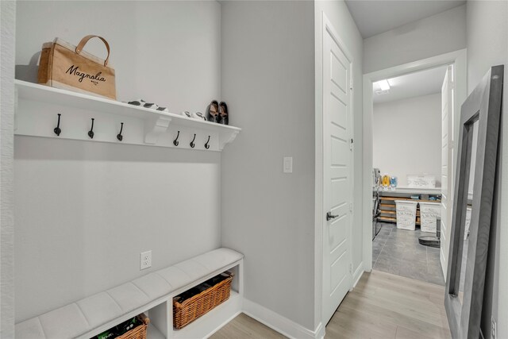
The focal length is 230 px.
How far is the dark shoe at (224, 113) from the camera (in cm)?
206.2
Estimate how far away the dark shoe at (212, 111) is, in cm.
199.8
